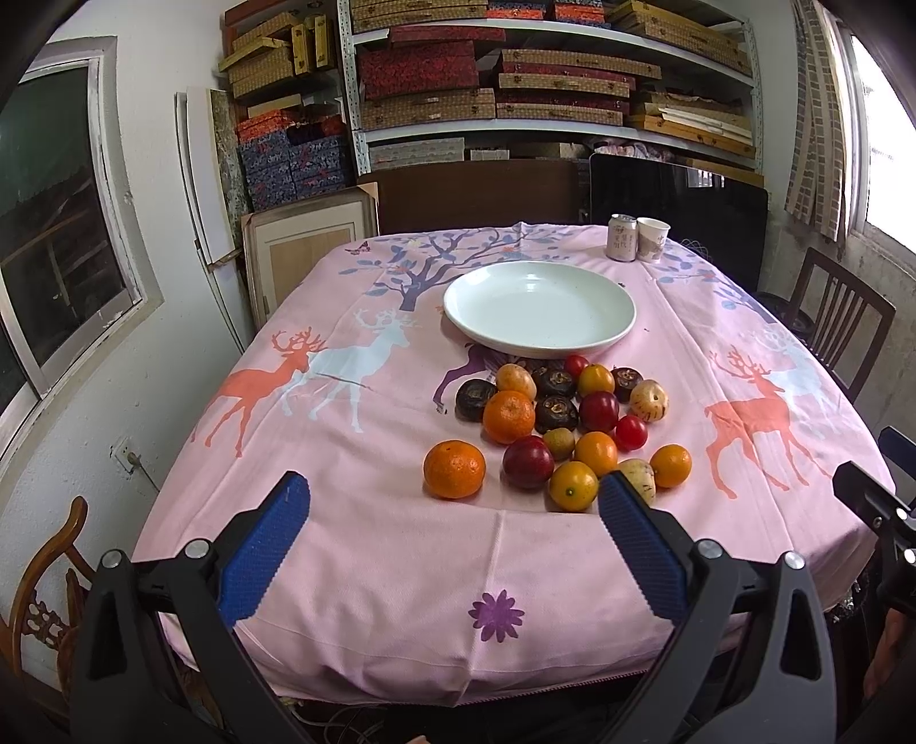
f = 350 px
0.02 m wide hole, the large orange @ x=453, y=466 pass or not
Reply YES or NO.
NO
Measure the paper cup @ x=653, y=230 to the white plate @ x=522, y=308, straight line. Report lengths in m. Number only.
0.372
Where along the depth axis is the large orange @ x=453, y=466, counting from the camera? Report lengths in m. Number only.
0.248
